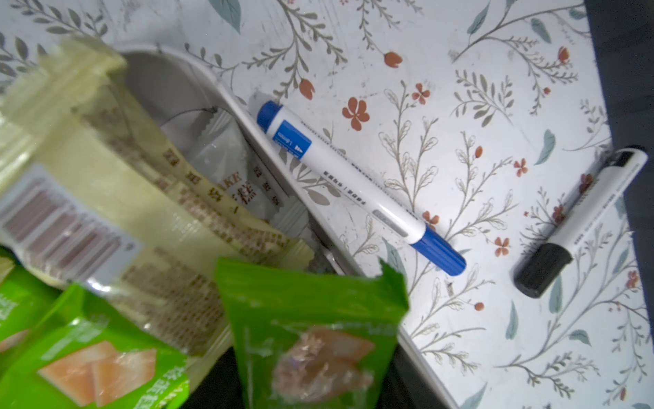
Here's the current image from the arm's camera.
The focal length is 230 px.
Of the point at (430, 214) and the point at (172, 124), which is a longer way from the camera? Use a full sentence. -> Seen from the camera, of the point at (430, 214) and the point at (172, 124) the further one is the point at (430, 214).
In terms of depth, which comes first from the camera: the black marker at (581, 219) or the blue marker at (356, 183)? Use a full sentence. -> In the depth comparison of the black marker at (581, 219) and the blue marker at (356, 183), the closer one is the blue marker.
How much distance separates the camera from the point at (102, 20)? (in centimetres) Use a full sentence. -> The photo places the point at (102, 20) at a depth of 9.9 centimetres.
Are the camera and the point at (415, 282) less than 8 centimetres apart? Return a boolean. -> False
